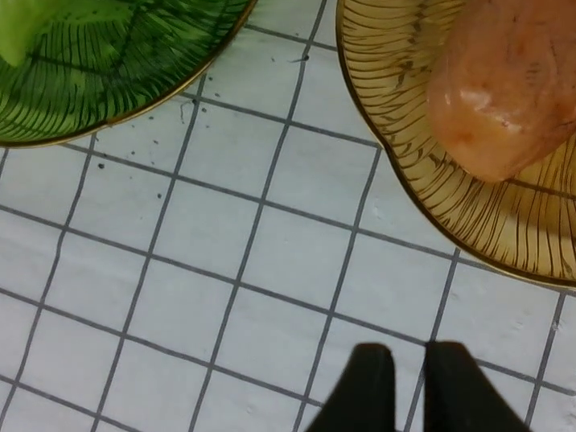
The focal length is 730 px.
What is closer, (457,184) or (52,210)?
(457,184)

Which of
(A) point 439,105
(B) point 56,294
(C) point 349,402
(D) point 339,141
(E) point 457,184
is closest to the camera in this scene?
(C) point 349,402

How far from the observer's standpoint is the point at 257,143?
357mm

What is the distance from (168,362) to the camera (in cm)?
36.2

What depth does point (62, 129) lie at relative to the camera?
0.373 meters

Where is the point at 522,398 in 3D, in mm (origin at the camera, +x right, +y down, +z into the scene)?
(100, 78, 303)

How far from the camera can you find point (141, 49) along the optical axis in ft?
1.254

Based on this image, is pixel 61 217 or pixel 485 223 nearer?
pixel 485 223

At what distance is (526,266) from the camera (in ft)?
0.917

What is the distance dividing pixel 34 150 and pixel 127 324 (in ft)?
0.345

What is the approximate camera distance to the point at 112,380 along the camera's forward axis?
0.371 m

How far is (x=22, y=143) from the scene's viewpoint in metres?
0.354

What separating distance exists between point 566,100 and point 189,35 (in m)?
0.195

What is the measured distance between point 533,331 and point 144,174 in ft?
0.666

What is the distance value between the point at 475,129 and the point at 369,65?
0.071 metres

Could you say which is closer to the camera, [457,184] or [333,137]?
[457,184]

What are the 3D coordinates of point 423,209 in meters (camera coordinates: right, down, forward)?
(0.054, -0.003, 0.289)

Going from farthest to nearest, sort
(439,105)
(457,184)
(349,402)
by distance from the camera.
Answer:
(457,184), (439,105), (349,402)

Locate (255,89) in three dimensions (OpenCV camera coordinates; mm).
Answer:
(-16, -62, 360)

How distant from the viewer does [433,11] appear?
33.2 cm

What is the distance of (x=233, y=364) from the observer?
350mm

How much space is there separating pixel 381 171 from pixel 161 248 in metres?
0.116

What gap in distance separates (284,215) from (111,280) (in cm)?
9.5
